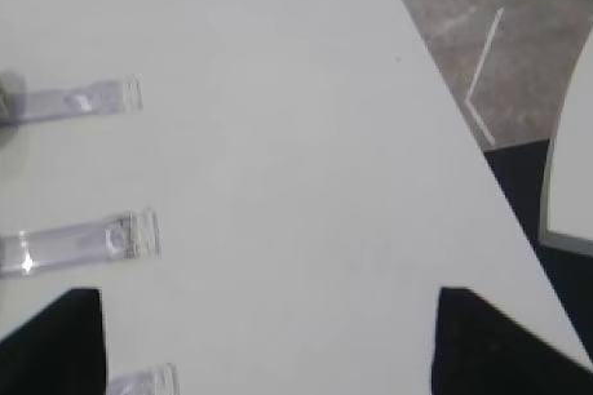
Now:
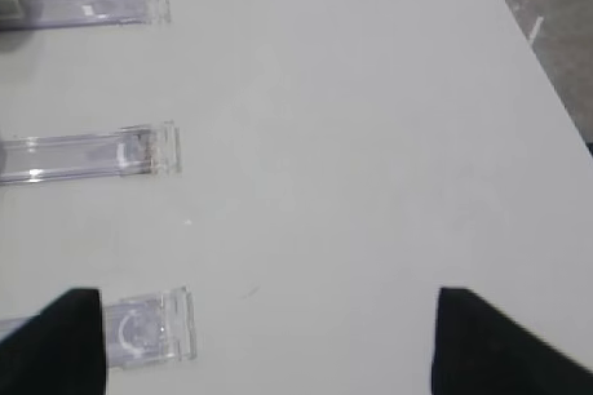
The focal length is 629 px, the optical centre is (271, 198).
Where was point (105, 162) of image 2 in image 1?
[92, 249]
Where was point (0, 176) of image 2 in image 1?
[1, 270]
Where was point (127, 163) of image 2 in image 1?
[114, 248]
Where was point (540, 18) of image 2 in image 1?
[498, 16]
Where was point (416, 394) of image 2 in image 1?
out of view
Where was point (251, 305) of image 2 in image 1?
[226, 372]
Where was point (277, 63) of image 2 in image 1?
[238, 142]
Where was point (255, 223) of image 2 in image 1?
[226, 297]
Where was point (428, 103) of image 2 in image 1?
[371, 171]
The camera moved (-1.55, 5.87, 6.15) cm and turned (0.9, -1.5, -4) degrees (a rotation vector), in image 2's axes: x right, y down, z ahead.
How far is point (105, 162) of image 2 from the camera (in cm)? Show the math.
Same point in image 1: (92, 249)
Lens distortion: small
With the camera's turn undone = (92, 249) rotated by (-0.9, 1.5, 4) degrees = (106, 247)
Parallax in y = 247 - 162 = 85 px
Pixels from centre = 247 - 198 = 49 px
Depth = (focal length * move down - pixels from centre * move ahead) / parallax = (629 * 5.87 - 49 * 6.15) / 85 = (3692.23 - 301.35) / 85 = 3390.88 / 85 = 39.9 cm
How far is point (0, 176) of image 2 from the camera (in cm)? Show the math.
Same point in image 1: (1, 270)
Lens distortion: small
With the camera's turn undone = (1, 270) rotated by (-0.9, 1.5, 4) degrees = (15, 261)
Parallax in y = 261 - 176 = 85 px
Pixels from centre = 261 - 198 = 63 px
Depth = (focal length * move down - pixels from centre * move ahead) / parallax = (629 * 5.87 - 63 * 6.15) / 85 = (3692.23 - 387.45) / 85 = 3304.78 / 85 = 38.9 cm
